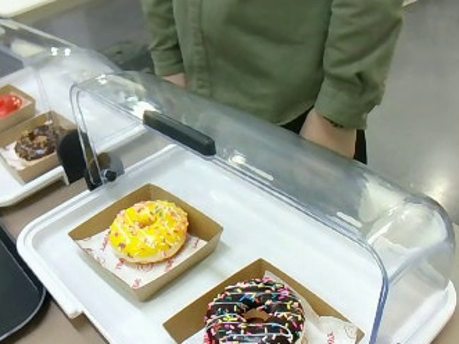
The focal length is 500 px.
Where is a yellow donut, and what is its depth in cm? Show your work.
Pixel: (147, 230)
Opposite edges: (110, 231), (186, 231)
Span in the image = 186 - 110 = 76 px
True span ≈ 9.1 cm
Depth = focal length * true span / span in the image = 500 * 9.1 / 76 = 59.9 cm
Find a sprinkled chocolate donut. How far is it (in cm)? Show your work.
Pixel: (255, 319)
Opposite edges: (205, 322), (304, 322)
Span in the image = 304 - 205 = 99 px
True span ≈ 8.9 cm
Depth = focal length * true span / span in the image = 500 * 8.9 / 99 = 44.9 cm
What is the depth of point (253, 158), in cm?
39.1
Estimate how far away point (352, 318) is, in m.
0.465
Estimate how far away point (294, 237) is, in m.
0.565
